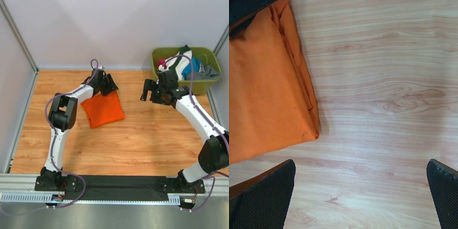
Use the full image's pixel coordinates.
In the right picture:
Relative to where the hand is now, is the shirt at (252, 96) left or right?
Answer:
From the hand's current position, the shirt at (252, 96) is to the left.
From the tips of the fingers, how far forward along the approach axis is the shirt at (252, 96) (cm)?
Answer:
Looking down the gripper's axis, the fingertips are behind the shirt at (252, 96) by 17.7 centimeters.
